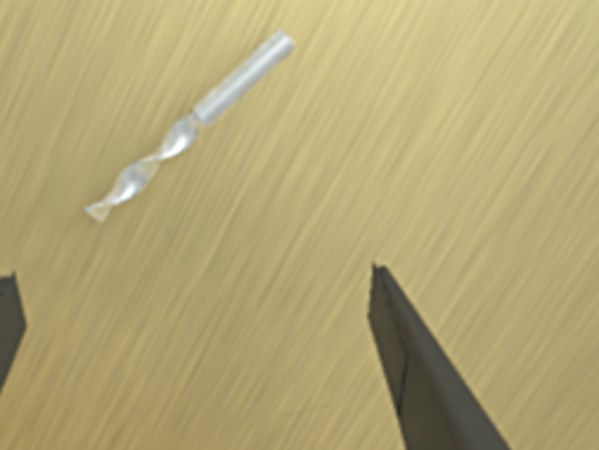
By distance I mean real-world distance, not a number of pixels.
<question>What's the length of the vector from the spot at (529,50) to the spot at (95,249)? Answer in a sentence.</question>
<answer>A straight line from the spot at (529,50) to the spot at (95,249) would be 16.0 centimetres long.</answer>
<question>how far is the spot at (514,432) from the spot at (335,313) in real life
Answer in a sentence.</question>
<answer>A string stretched from the spot at (335,313) to the spot at (514,432) would measure 9.1 centimetres.</answer>
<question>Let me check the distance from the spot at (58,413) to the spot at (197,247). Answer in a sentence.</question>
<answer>The estimated distance from the spot at (197,247) to the spot at (58,413) is 8.2 centimetres.</answer>
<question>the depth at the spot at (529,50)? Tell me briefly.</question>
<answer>The camera depth at the spot at (529,50) is 21.0 centimetres.</answer>
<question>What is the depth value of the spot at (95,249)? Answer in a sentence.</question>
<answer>The camera sees the spot at (95,249) at a depth of 20.7 centimetres.</answer>
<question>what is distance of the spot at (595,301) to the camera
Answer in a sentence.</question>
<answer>The spot at (595,301) has a depth from the camera of 24.8 centimetres.</answer>
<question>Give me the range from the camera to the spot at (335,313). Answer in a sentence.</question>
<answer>The spot at (335,313) lies at roughly 23.1 centimetres from the camera.</answer>
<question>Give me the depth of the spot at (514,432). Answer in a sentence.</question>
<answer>Seen from the camera, the spot at (514,432) lies at a depth of 26.2 centimetres.</answer>
